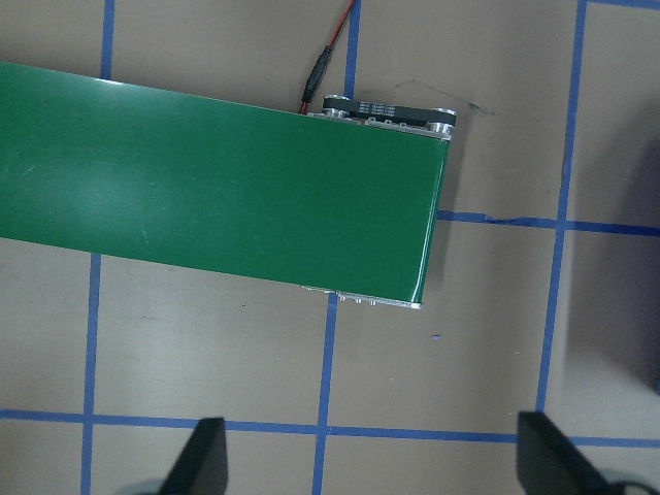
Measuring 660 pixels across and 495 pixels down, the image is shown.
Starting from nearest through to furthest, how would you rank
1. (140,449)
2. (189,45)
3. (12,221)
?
(12,221) → (189,45) → (140,449)

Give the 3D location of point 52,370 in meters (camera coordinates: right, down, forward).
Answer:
(-0.294, 0.131, 0.491)

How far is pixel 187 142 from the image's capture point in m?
0.415

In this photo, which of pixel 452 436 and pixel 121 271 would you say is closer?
pixel 121 271

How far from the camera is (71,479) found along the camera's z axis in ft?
1.649

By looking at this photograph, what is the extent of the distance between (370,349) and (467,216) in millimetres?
176

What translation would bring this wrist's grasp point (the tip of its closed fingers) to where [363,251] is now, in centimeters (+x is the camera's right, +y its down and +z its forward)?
(1.4, -5.4, 27.0)

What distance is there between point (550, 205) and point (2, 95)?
533 millimetres

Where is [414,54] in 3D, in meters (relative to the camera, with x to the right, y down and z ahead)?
(0.080, -0.196, 0.489)

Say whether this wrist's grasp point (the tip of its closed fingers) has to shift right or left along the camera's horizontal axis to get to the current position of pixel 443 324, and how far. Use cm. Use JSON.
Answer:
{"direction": "right", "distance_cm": 10.5}

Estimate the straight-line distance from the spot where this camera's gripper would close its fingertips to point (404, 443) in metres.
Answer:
0.400

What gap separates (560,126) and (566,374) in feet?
0.891

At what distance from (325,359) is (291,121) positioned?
25.0 cm

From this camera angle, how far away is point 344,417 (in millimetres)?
515

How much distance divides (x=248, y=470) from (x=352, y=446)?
11.5 cm

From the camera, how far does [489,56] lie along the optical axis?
49.4 centimetres

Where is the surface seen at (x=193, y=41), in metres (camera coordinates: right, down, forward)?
(-0.142, -0.202, 0.474)

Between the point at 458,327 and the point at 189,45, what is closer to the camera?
the point at 189,45

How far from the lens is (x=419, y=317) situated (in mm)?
512

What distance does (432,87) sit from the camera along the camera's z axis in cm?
49.3

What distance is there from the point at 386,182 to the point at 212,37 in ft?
0.756

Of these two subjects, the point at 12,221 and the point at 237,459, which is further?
the point at 237,459

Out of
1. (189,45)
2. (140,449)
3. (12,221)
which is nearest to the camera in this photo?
(12,221)

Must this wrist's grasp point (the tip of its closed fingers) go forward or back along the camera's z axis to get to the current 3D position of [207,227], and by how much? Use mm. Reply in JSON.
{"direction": "forward", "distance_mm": 261}

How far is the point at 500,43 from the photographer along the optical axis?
1.621 feet

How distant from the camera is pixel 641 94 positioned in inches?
19.99

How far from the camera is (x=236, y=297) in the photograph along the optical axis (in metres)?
0.497
